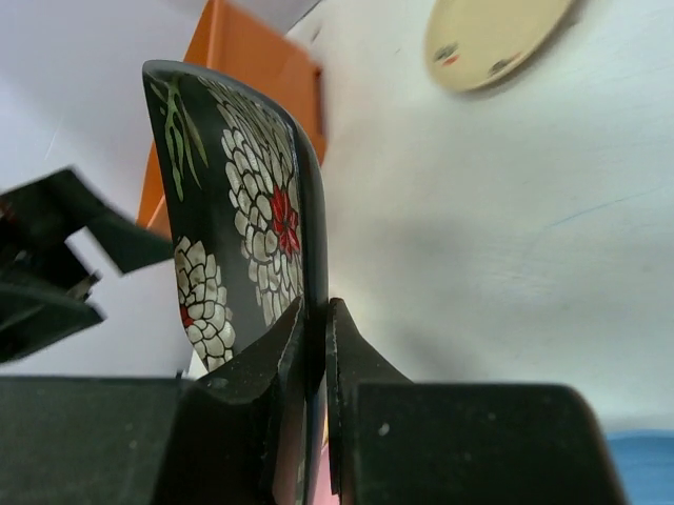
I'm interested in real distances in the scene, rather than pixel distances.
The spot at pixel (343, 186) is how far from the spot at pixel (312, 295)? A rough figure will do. around 38 centimetres
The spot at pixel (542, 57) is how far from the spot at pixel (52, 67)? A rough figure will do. around 82 centimetres
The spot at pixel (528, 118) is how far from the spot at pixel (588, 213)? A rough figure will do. around 9 centimetres
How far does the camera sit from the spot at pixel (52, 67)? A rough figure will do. around 73 centimetres
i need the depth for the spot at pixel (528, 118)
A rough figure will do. around 30 centimetres
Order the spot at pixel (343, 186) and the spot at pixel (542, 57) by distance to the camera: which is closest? the spot at pixel (542, 57)
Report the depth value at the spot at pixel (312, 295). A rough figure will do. around 13 centimetres
